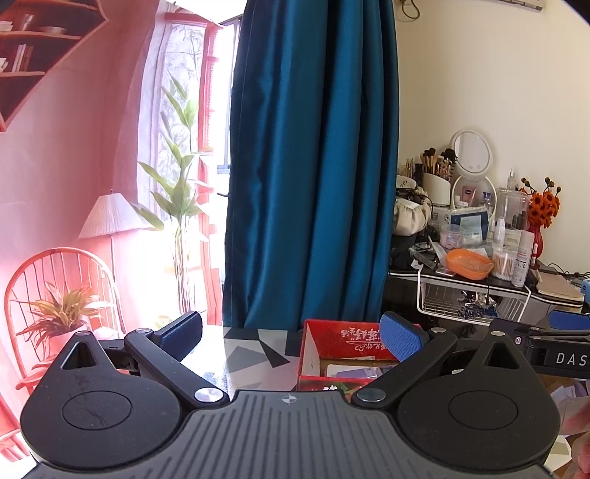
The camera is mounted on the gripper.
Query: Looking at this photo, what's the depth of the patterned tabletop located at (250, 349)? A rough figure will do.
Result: The depth at the patterned tabletop located at (250, 349) is 29 inches.
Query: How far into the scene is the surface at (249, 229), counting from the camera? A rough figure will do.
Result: The distance between the lens and the surface at (249, 229) is 28 inches.
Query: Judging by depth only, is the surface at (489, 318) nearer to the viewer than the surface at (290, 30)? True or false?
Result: false
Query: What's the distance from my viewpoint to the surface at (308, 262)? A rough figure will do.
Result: The distance from the camera to the surface at (308, 262) is 28 inches.
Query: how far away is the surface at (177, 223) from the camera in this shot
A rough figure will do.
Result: Relative to the camera, the surface at (177, 223) sits at a depth of 37 inches.
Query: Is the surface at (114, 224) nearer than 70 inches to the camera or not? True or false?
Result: true
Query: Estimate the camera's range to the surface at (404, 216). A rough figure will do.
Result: The surface at (404, 216) is at a depth of 28 inches.
